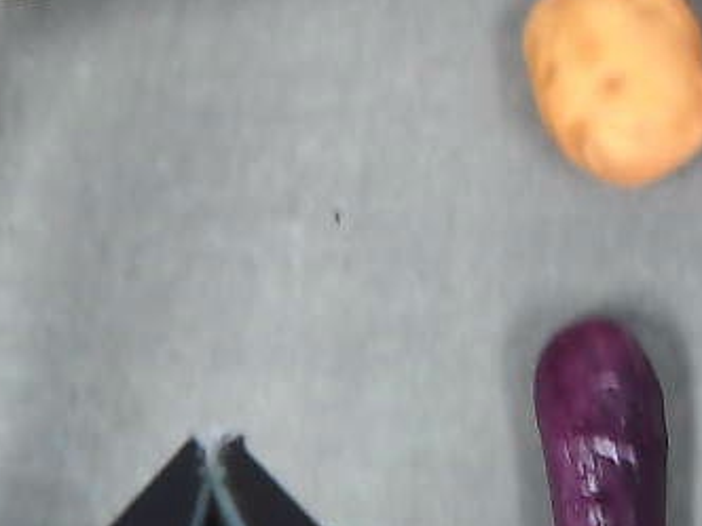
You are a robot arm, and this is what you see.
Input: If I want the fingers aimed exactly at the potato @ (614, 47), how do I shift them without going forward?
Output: Right: 147 mm, up: 24 mm.
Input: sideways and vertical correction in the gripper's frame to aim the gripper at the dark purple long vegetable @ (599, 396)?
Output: Right: 135 mm, down: 89 mm.
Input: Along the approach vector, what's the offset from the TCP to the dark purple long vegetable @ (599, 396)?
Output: 185 mm.
